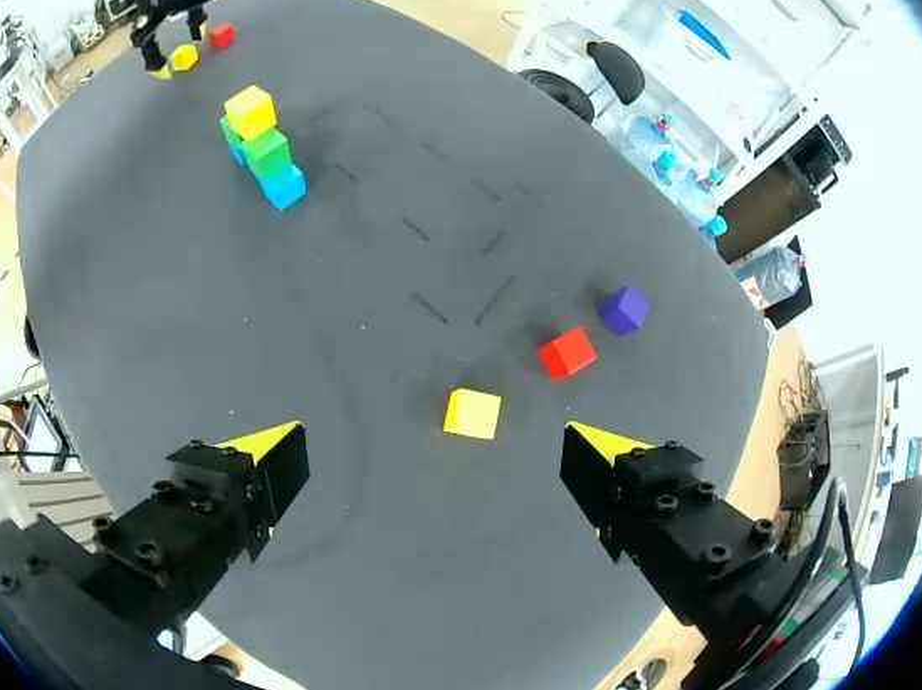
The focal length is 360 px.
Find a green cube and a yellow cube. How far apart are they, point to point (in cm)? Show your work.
Green cube: pixel (266, 151), depth ≈ 23.4 cm
Yellow cube: pixel (472, 415), depth ≈ 23.0 cm
Gap in the image plane ≈ 25.0 cm
Depth gap = 23.4 − 23.0 = 0.4 cm
Total distance = √(gap in the image plane² + depth gap²) = √(25.0² + 0.4²) = 25.0 cm
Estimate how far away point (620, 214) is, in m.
0.363
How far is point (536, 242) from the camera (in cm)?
32.4
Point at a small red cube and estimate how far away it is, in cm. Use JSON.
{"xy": [222, 37], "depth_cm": 33.2}
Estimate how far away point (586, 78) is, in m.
1.173
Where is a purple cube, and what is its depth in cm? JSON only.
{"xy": [625, 311], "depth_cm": 28.2}
